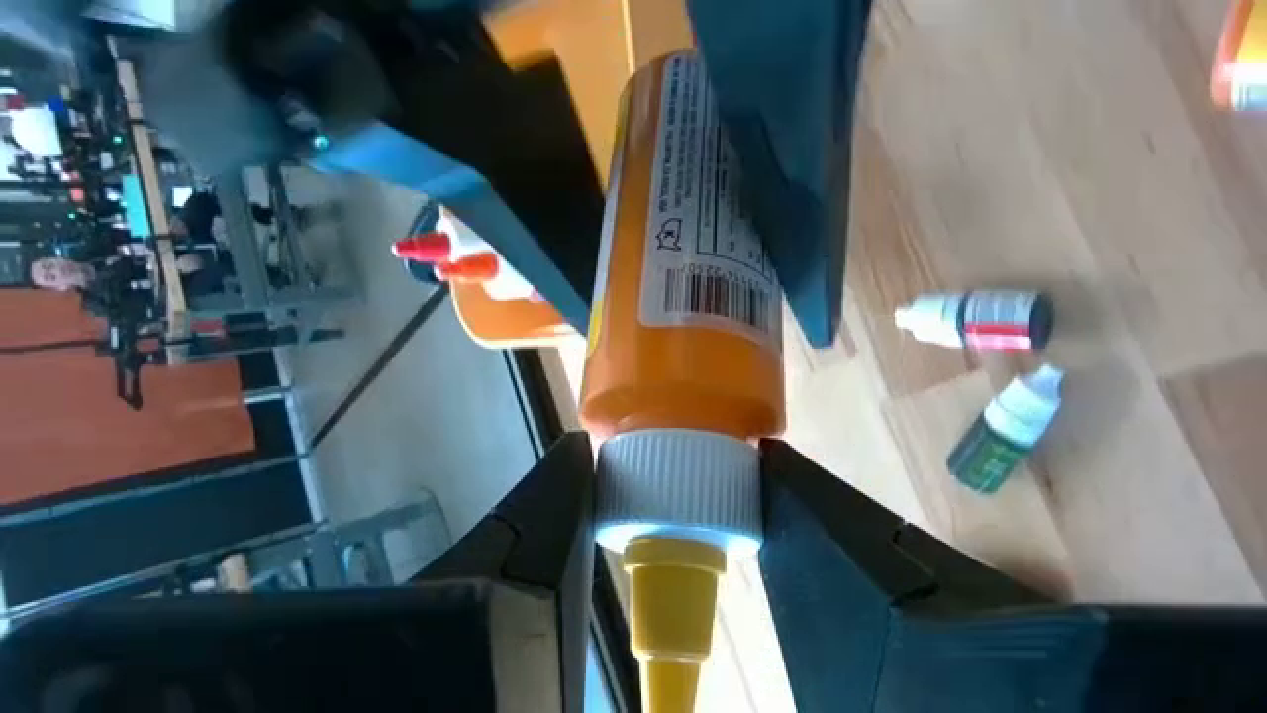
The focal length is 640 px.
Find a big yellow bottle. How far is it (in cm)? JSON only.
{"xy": [683, 365], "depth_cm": 9.5}
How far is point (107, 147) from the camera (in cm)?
292.9
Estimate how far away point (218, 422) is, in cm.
399.1
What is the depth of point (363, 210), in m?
3.060
